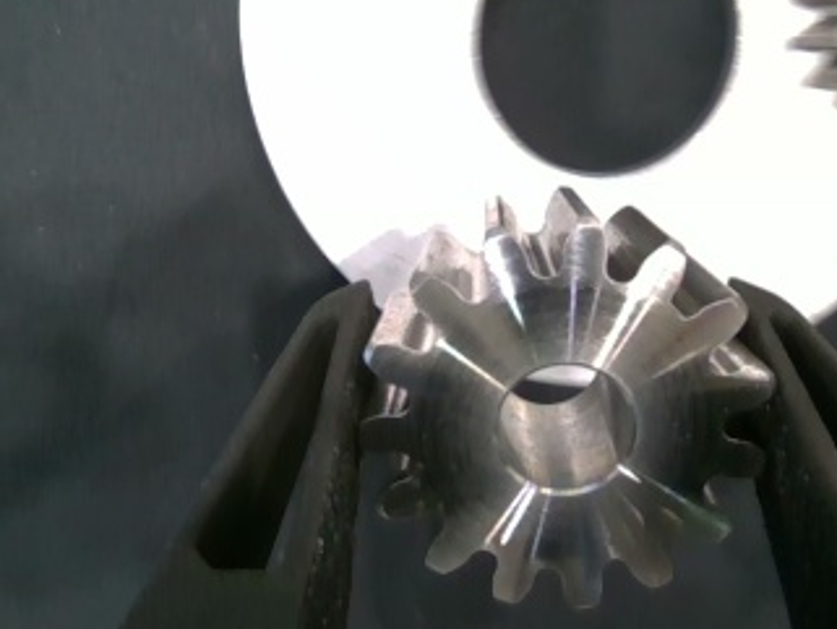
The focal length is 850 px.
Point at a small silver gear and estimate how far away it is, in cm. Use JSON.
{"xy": [551, 324], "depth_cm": 9.7}
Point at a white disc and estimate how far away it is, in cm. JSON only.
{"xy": [796, 191], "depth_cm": 16.5}
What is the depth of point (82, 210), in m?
0.18
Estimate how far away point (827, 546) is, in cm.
8.4
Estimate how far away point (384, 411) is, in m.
0.10
